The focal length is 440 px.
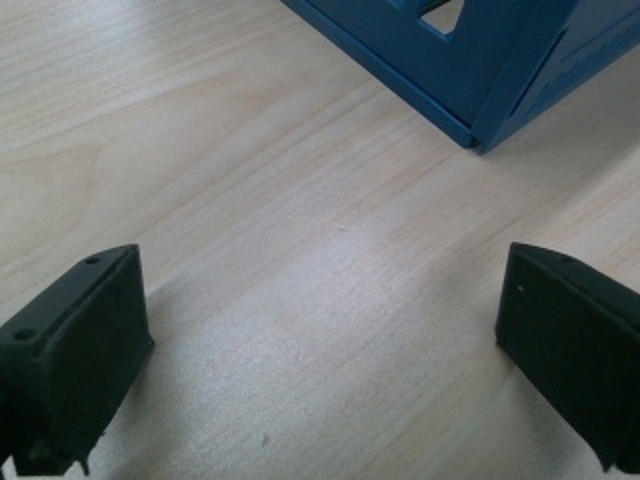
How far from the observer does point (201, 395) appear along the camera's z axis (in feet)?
0.309

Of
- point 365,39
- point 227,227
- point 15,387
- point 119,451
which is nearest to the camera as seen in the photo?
point 15,387

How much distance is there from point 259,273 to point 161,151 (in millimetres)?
50

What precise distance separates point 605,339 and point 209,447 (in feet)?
0.244

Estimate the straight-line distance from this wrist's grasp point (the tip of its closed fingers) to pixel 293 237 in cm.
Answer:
1.1

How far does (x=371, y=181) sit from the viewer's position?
125 mm

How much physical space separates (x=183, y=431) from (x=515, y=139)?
0.401 ft

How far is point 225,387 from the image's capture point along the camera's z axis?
0.313 feet

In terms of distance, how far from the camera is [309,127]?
0.437 feet

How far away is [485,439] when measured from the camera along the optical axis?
0.096 m

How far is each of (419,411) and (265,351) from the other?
0.036 meters

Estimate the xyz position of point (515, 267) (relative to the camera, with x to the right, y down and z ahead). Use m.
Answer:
(0.037, 0.005, 0.086)

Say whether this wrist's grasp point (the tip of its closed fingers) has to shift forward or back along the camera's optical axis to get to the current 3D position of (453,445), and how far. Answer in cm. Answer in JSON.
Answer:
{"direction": "back", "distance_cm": 1.9}

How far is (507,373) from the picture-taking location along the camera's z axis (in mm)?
103

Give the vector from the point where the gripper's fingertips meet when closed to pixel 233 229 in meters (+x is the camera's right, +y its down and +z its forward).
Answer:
(-0.022, -0.010, 0.001)

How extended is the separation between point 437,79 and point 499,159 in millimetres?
30

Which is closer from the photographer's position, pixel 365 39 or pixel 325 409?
pixel 325 409

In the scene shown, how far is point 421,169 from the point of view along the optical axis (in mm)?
129

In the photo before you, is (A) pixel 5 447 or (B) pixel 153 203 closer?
(A) pixel 5 447

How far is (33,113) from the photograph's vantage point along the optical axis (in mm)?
128

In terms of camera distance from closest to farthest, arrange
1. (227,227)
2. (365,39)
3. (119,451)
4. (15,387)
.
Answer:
(15,387)
(119,451)
(227,227)
(365,39)

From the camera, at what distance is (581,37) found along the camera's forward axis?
0.108m

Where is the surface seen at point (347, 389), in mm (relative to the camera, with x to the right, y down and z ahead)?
(6, 33, 98)

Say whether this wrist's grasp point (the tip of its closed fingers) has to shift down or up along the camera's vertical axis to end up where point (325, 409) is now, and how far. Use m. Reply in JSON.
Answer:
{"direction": "down", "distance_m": 0.029}

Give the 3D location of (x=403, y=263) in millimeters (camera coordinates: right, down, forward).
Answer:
(21, 6, 114)

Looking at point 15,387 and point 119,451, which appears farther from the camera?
point 119,451

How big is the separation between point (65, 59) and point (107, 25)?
0.83 inches
